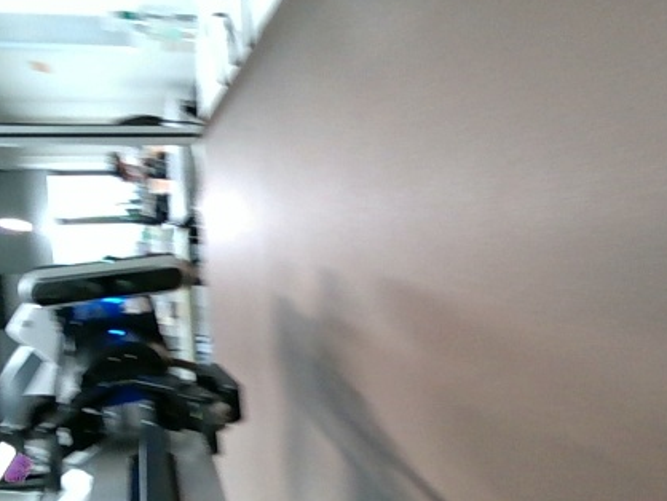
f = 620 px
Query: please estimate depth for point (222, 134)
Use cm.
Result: 106.3
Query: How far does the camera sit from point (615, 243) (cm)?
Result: 19.3
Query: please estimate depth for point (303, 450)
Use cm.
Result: 60.5
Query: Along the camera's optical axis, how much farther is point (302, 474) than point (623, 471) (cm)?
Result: 42.8
